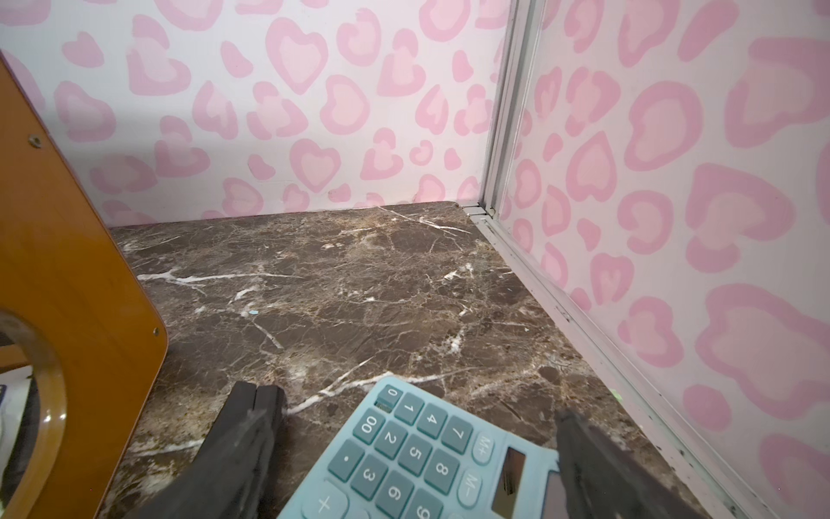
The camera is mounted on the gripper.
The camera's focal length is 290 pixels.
Q: To line the hand up with the calculator, how far left or right, and how far up or down (cm)?
A: right: 0.1 centimeters, down: 7.7 centimeters
